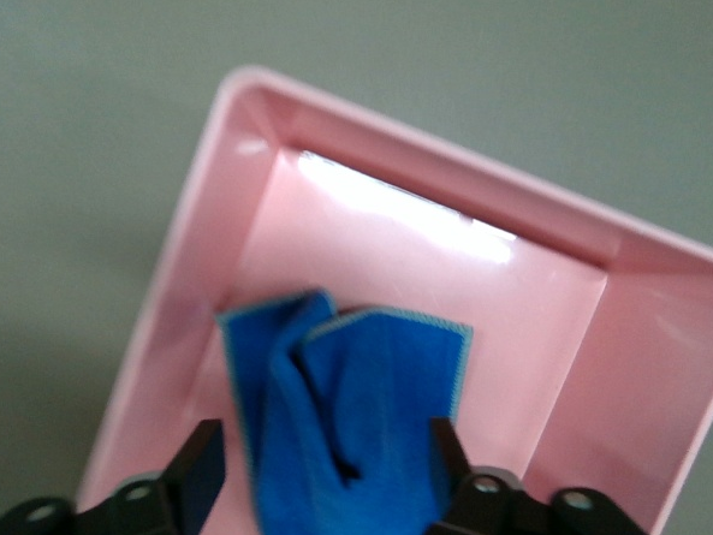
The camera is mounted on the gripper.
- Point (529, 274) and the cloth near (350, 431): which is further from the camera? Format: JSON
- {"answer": "point (529, 274)"}
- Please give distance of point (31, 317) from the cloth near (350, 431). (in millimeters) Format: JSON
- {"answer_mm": 213}
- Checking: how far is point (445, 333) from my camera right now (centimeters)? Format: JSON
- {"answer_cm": 28.4}
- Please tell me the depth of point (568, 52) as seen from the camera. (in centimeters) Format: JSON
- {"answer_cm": 27.9}
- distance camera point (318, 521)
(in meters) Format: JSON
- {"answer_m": 0.260}
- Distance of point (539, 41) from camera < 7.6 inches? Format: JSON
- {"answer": false}
